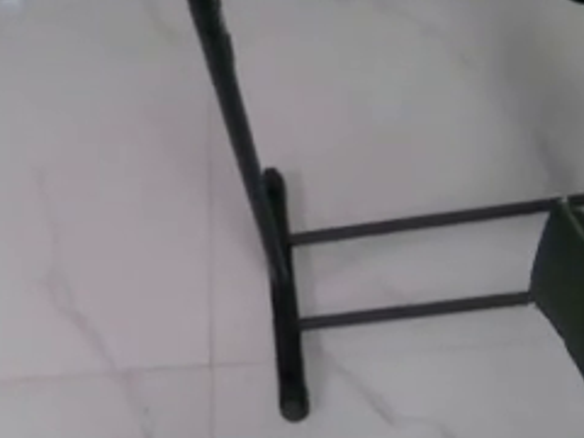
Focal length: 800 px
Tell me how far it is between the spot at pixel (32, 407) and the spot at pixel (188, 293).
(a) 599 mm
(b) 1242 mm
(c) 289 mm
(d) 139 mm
c
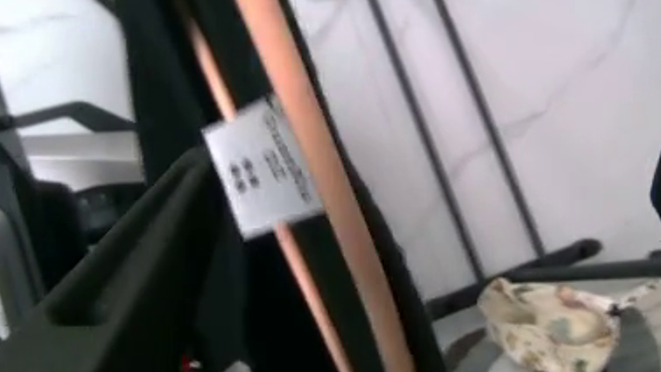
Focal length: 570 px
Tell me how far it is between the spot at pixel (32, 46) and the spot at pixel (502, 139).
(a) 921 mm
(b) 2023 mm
a
